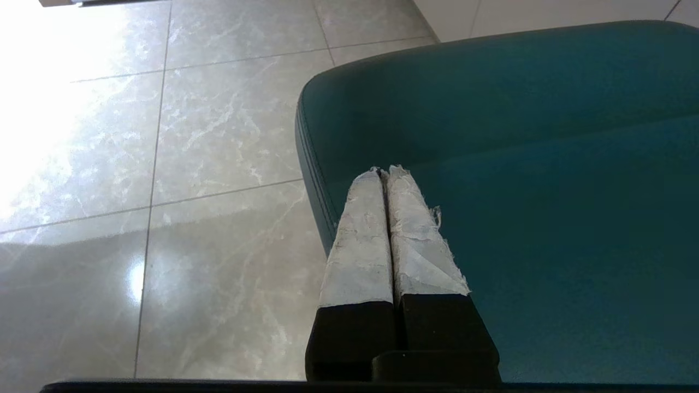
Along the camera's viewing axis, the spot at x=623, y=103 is 0.307m out.
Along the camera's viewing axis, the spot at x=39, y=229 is 0.907m out.
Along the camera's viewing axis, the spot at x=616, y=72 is 0.327m out.
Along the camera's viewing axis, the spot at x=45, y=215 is 0.928m out.
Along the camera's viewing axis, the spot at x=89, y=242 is 0.894m out.
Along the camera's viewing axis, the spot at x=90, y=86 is 1.224m out.
